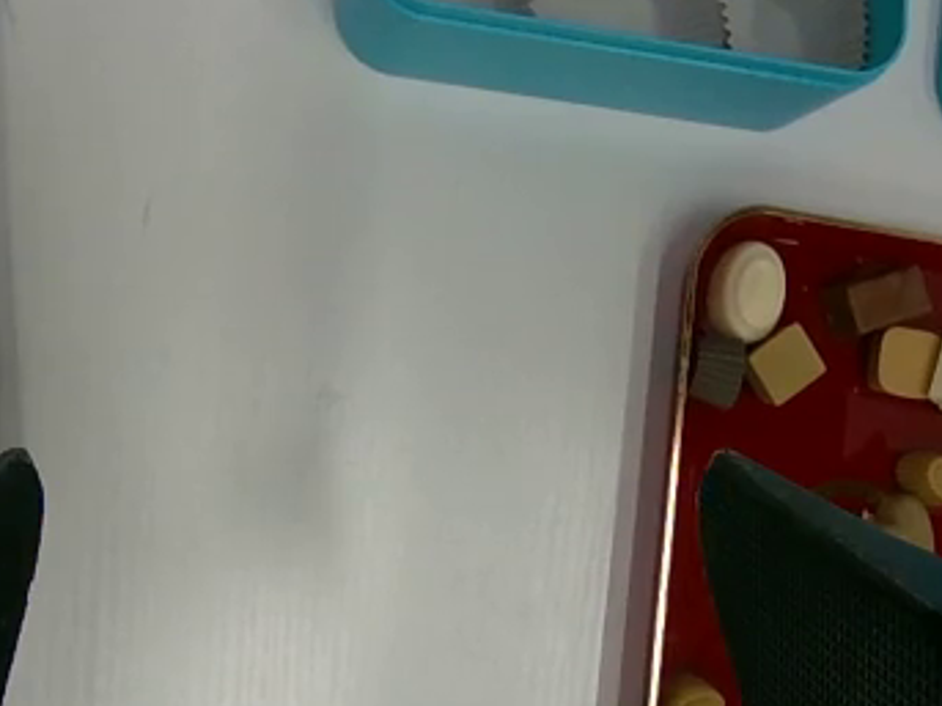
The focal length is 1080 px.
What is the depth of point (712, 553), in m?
0.149
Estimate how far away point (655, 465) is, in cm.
38.5
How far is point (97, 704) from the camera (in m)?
0.342
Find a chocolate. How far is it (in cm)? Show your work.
Pixel: (748, 278)
Opposite edges: (745, 243), (745, 342)
Span in the image = 342 - 243 = 99 px
Actual span ≈ 3.5 cm
Depth = focal length * actual span / span in the image = 1080 * 3.5 / 99 = 38.2 cm
